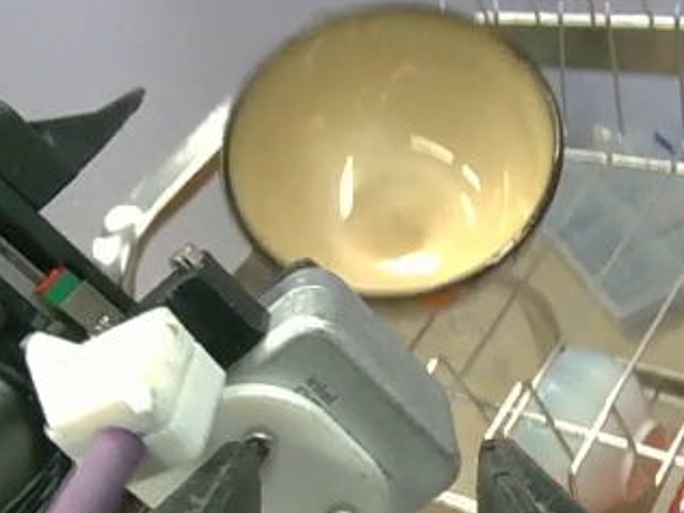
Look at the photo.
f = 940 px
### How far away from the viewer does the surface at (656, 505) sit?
~52.1 cm

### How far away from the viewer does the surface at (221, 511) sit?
~11.0 cm

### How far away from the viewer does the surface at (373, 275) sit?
~36.5 cm

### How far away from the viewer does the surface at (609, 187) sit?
~86.2 cm

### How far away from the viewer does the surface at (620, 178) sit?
~86.2 cm

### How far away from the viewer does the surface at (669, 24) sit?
~41.6 cm

